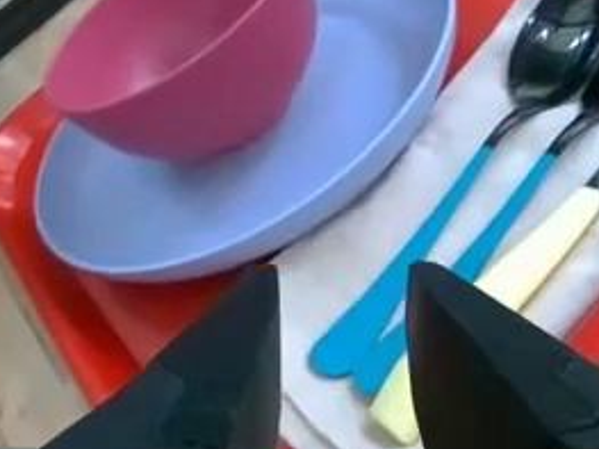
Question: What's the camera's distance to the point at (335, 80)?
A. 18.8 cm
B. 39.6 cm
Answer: B

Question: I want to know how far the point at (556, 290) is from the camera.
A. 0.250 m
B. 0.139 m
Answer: A

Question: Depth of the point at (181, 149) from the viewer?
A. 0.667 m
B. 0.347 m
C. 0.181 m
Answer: B

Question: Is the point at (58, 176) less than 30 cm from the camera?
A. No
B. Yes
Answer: A

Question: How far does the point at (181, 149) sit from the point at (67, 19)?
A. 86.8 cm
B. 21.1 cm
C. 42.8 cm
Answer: C

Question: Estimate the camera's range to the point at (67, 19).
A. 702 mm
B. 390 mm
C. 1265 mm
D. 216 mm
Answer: A

